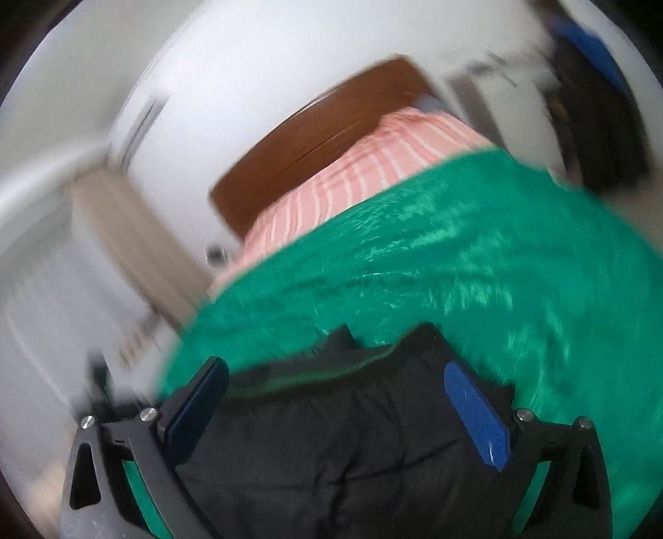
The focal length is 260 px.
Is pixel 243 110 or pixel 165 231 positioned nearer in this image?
pixel 243 110

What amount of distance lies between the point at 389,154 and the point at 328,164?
470mm

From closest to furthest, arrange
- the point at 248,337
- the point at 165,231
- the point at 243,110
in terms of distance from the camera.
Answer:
the point at 248,337
the point at 243,110
the point at 165,231

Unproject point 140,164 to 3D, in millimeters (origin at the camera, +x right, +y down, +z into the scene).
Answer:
(-1858, -1135, 1705)

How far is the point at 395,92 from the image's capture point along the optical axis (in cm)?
120.3

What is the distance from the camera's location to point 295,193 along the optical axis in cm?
149.8

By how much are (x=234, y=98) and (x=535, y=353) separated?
2.056 m

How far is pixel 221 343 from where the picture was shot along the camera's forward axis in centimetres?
73.2

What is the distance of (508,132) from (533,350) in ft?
4.562

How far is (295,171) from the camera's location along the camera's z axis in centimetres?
158.5

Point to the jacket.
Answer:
(340,435)

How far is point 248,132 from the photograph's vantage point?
1517mm

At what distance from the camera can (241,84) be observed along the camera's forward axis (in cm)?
131.0

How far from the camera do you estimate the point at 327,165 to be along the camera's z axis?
152.0 centimetres

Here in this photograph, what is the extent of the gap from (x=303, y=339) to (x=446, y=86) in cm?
175.9

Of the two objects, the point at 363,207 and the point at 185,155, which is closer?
the point at 363,207

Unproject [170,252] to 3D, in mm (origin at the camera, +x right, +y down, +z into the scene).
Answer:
(-1571, -290, 2067)

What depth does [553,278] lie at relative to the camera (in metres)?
0.227
